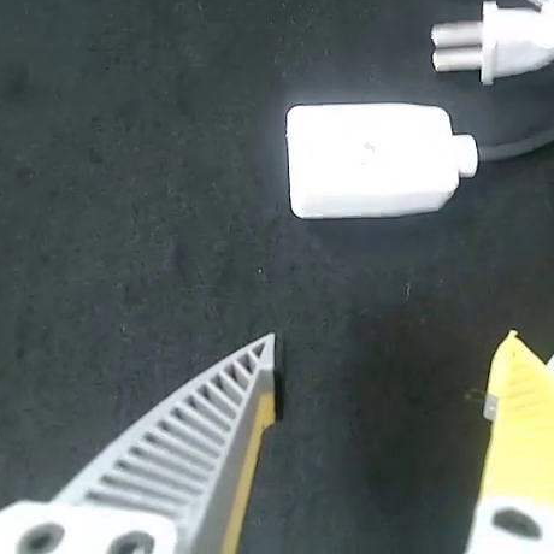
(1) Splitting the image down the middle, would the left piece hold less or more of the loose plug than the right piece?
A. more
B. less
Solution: B
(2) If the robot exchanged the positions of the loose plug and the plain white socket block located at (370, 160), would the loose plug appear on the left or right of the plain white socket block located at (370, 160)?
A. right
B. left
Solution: B
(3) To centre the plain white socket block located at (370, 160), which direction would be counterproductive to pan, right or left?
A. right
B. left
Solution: B
